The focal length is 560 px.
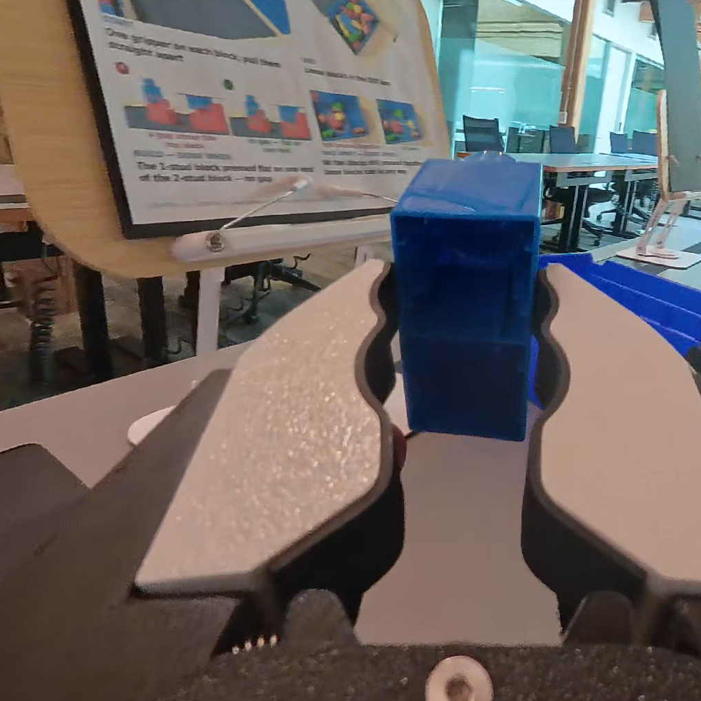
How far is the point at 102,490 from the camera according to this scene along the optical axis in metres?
0.081

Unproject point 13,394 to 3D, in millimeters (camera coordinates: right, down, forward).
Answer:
(-1021, 121, 2061)

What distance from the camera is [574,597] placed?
0.070 m

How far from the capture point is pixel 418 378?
141mm

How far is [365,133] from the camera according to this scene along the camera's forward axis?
440mm

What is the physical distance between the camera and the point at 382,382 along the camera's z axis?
0.104 m

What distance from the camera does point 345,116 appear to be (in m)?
0.427

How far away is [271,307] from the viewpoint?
289.4cm

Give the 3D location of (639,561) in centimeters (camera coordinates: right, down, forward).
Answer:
(3.3, 2.4, 6.0)

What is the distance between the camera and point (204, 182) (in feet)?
1.178

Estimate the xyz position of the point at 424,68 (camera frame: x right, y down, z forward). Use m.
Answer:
(0.070, -0.258, 0.485)

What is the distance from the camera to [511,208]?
11.0 centimetres
